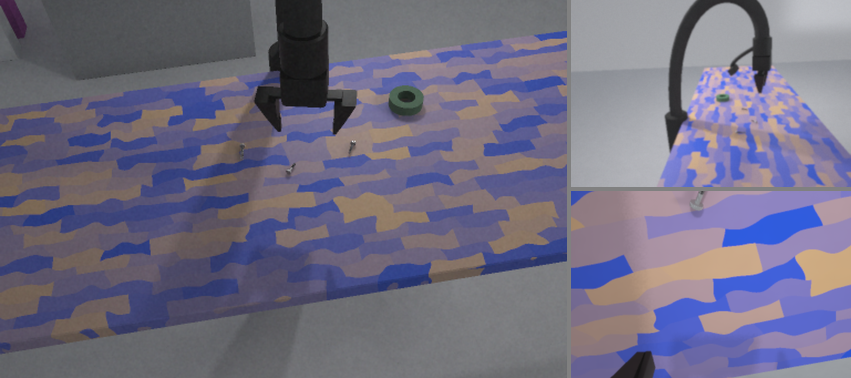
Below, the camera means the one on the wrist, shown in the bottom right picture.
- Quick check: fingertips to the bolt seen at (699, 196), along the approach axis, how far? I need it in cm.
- 11.0 cm.
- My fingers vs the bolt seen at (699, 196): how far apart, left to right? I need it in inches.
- 1.2 in left.
